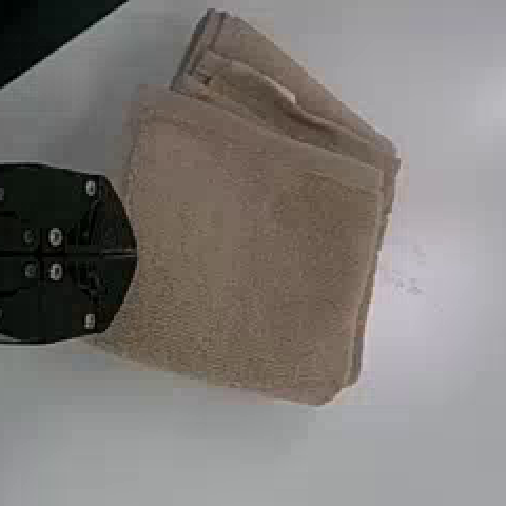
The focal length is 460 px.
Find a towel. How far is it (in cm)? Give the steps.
Pixel: (258, 254)
Opposite edges: (219, 382), (284, 53)
Apparent size = √((284 − 219)² + (382 − 53)²) = 335 px
Physical size ≈ 20.1 cm
Distance from the camera = focal length × physical size ÷ apparent size = 460 × 20.1 ÷ 335 = 27.6 cm
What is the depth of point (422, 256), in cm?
41.1
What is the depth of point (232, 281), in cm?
25.1
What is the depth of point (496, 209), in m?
0.49
